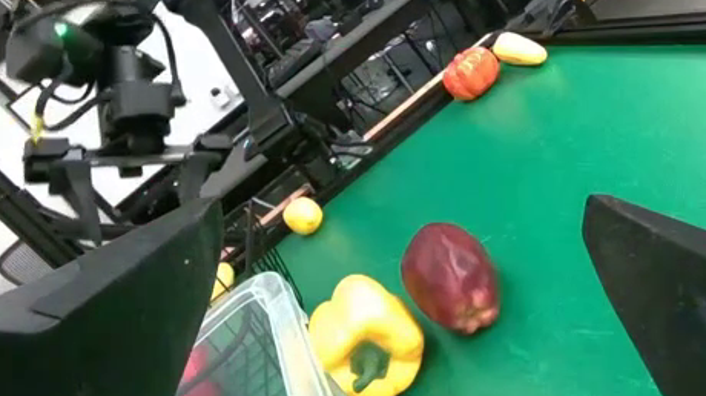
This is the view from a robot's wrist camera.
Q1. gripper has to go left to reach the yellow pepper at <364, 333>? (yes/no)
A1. Yes

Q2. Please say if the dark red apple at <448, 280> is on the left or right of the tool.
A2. Right

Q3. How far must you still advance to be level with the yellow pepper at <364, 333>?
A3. 16.1 centimeters

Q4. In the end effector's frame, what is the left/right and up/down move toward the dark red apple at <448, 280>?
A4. 4.4 centimeters right, then 15.1 centimeters down

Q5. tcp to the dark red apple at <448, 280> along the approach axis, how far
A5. 17.7 centimeters

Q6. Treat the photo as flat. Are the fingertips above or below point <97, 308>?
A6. Above

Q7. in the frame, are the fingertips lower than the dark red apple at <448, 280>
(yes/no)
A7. No

